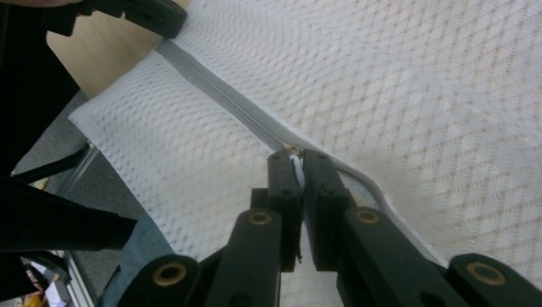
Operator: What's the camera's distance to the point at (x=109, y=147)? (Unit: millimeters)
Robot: Approximately 200 mm
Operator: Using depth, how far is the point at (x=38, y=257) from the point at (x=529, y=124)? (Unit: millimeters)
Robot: Approximately 1550 mm
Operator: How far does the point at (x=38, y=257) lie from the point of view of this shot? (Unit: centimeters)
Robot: Approximately 114.5 cm
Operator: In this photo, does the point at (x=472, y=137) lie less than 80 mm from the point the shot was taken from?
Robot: Nope
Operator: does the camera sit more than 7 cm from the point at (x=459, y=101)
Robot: Yep
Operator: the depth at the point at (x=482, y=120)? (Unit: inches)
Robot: Approximately 5.2 in
